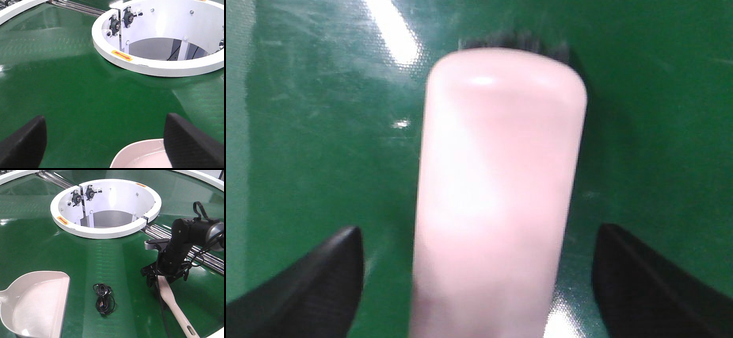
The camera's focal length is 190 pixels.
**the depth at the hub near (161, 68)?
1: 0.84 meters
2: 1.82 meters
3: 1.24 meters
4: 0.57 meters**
4

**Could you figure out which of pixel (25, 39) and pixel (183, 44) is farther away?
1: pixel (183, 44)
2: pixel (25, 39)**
1

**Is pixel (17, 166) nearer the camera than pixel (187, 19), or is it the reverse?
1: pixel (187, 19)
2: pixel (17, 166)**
2

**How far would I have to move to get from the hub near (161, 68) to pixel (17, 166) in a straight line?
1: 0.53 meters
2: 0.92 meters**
1

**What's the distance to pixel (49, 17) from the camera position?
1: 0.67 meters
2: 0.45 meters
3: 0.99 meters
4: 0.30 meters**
3

